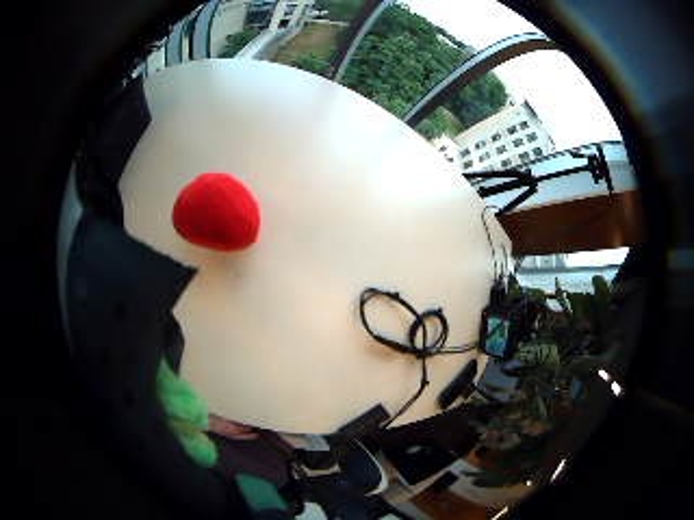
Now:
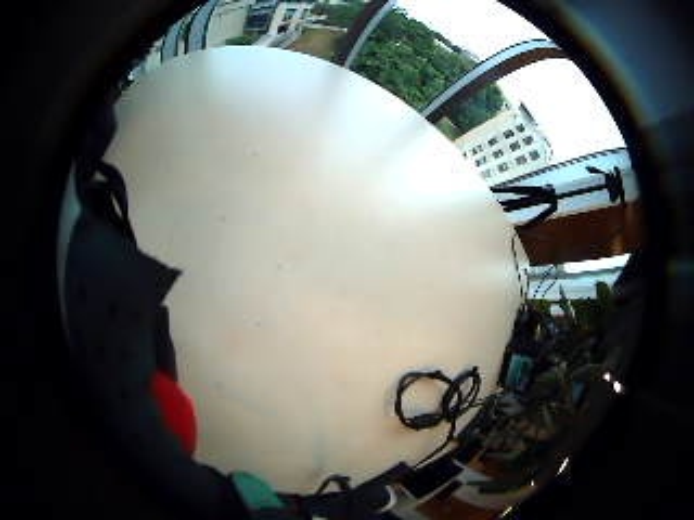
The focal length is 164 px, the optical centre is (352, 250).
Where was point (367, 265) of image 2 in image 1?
[336, 202]
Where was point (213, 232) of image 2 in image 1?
[242, 178]
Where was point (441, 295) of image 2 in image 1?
[398, 234]
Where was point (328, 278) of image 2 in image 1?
[310, 206]
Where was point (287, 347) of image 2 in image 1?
[280, 248]
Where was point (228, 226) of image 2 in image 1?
[252, 175]
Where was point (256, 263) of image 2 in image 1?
[267, 195]
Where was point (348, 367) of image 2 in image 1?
[321, 270]
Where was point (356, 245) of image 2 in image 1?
[329, 189]
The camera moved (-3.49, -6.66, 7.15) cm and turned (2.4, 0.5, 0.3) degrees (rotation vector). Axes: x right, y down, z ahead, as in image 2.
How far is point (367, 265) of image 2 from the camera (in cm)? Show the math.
In image 1: (336, 202)
Lens distortion: small
Without the rotation = (336, 202) rotated by (-2.4, -0.5, -0.3) degrees = (335, 209)
Parallax in y = 209 - 265 = -56 px
Pixels from centre = 209 - 250 = -41 px
Depth = (focal length · move down - pixels from centre · move ahead) / parallax = (164 · (-6.66) - (-41) · 7.15) / (-56) = (-1092.24 - (-293.15)) / (-56) = -799.09 / (-56) = 14.3 cm
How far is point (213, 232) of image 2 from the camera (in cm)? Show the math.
In image 1: (242, 178)
Lens distortion: too large to triangulate
Depth by eye ≈ 9.4 cm
